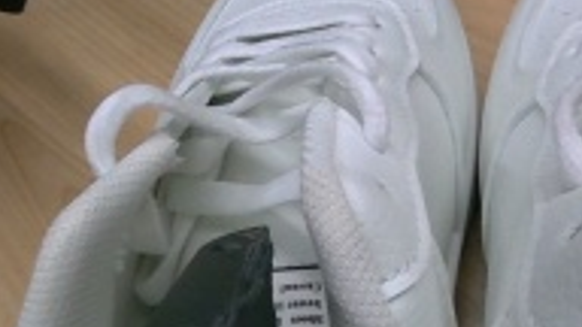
How do pixel (68, 77) and pixel (231, 246) compare, which is closer to the camera?
Pixel (231, 246)
pixel (225, 277) or pixel (37, 186) nearer to camera
Pixel (225, 277)
I want to know how far pixel (53, 186) is from the camera. Measure in millimetres. No need to be exact. Say it as you would aloud.
Two hundred seventy-one millimetres
Depth of pixel (56, 137) from the viewer? Measure in millimetres. No need to be exact. Say it as you would aloud.
Two hundred eighty-nine millimetres
I want to know how far pixel (83, 80) is from the camera. Measure in millimetres. No need to be exact. Say it as you would aloud.
Three hundred nine millimetres
How far is pixel (231, 246) from pixel (225, 277)? Measure in millimetres. No need to be exact. Say it as you would aloud.
Ten millimetres
